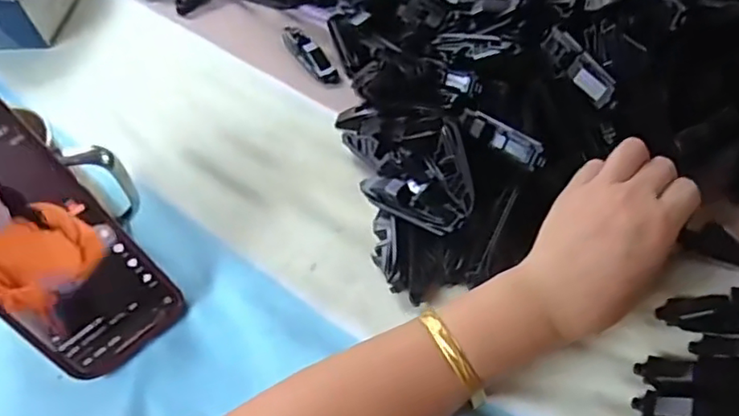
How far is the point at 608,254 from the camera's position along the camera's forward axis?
0.28 metres

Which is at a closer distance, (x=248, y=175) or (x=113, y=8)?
(x=248, y=175)

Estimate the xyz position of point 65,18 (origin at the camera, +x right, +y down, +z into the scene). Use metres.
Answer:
(-0.285, -0.178, 0.640)

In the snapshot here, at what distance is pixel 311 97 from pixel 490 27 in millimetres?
160

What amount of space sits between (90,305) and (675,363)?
34.0 cm

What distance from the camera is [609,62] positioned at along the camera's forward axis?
371 millimetres

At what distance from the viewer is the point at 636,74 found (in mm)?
357

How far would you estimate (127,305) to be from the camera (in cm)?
38.1

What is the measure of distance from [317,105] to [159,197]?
0.452 feet

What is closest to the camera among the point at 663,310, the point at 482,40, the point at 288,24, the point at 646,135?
the point at 663,310

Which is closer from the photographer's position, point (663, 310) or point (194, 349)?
point (663, 310)

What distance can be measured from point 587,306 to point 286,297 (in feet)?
0.62

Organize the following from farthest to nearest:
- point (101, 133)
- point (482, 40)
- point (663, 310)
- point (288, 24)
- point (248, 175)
point (288, 24) > point (101, 133) > point (248, 175) > point (482, 40) > point (663, 310)

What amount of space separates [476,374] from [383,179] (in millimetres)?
155

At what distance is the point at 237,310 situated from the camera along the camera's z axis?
1.260 ft

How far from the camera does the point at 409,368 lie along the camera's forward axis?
27.9 cm

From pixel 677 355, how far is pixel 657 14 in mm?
215

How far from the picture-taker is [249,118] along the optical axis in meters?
0.50

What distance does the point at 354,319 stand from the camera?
0.36 m

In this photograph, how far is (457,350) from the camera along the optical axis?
0.28m

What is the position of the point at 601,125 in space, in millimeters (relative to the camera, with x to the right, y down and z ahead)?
(151, -53, 364)

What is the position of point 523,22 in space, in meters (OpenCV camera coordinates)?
(0.107, -0.126, 0.400)

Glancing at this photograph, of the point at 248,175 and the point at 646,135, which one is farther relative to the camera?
the point at 248,175
